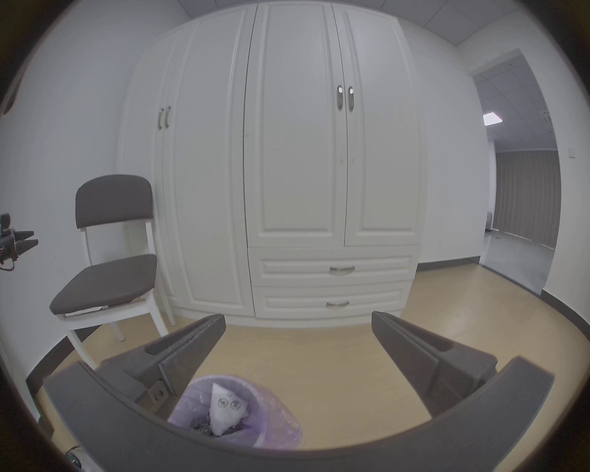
Question: Which is nearer to us in this shot, pixel (314, 106) or pixel (400, 249)? Answer in a sentence.
Answer: The nearer one is pixel (314, 106).

Question: Can you tell how far pixel (366, 208) is from the camera? Tell me briefly.
Answer: 0.607 meters from the camera.

Question: I'd like to know which is nearer the camera: pixel (244, 290) or pixel (374, 117). Answer in a sentence.
Answer: I'd say pixel (374, 117).

Question: Give me the depth of pixel (432, 270). Answer in a sentence.
Answer: The camera is 1.292 meters from pixel (432, 270).

Question: depth of pixel (243, 203)
Answer in a sentence.
Answer: The camera is 0.603 meters from pixel (243, 203).

Question: Give me the direct distance from pixel (432, 270) to pixel (366, 208). Tell me briefly.
Answer: About 1.372 meters.

